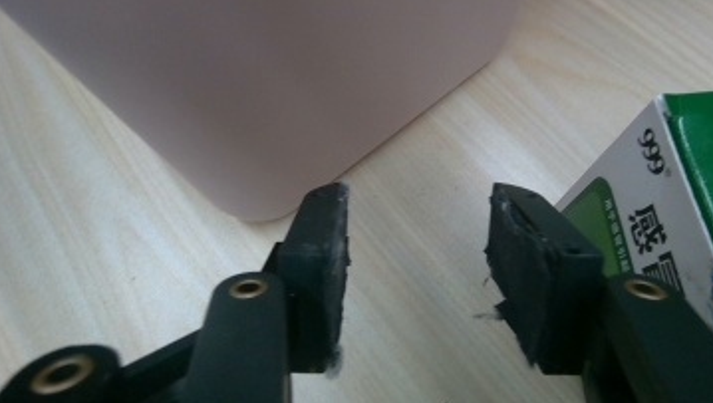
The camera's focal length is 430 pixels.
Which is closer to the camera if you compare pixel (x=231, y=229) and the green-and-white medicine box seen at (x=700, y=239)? the green-and-white medicine box seen at (x=700, y=239)
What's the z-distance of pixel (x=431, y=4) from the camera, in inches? 4.8 inches
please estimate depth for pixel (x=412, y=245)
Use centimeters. 16.1 centimeters
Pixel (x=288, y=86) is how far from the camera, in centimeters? 10.9 centimeters
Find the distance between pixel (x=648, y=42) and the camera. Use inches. 7.5 inches
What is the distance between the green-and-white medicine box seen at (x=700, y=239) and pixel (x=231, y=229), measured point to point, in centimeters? 14.6 centimeters
